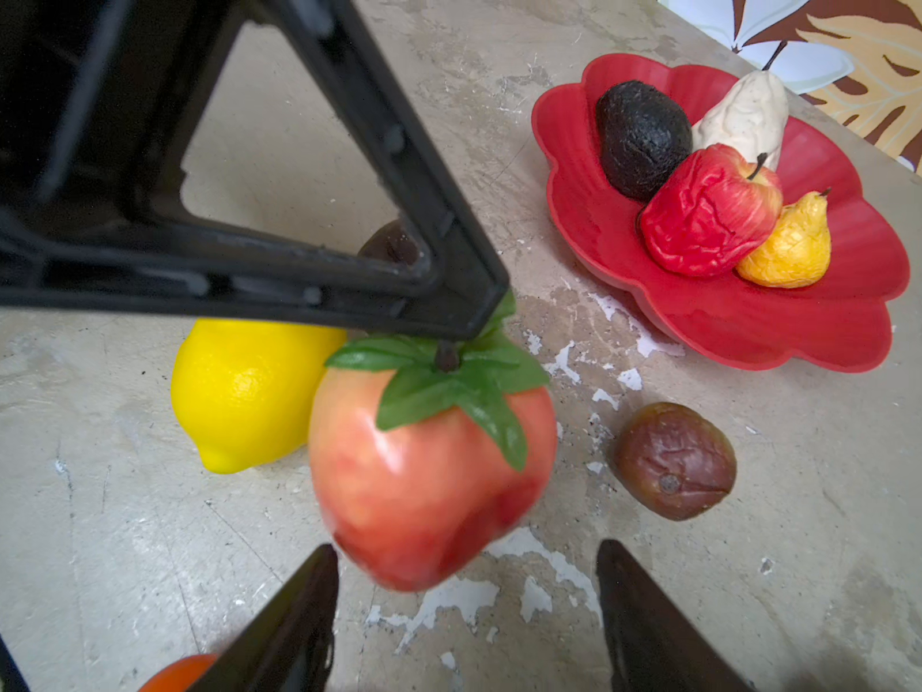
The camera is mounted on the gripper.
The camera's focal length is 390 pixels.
**Question:** The avocado: which way does the small yellow pear seen at [787, 246] have to move to get there, right or left?
**Answer:** Left.

**Question:** Which way in the image, up or down, should the robot move the lemon to put it at the beige pear seen at [744, 113]?
**Answer:** Up.

**Question:** To reach the small yellow pear seen at [787, 246], does the lemon need to go left or right, judging by the image?
**Answer:** Right.

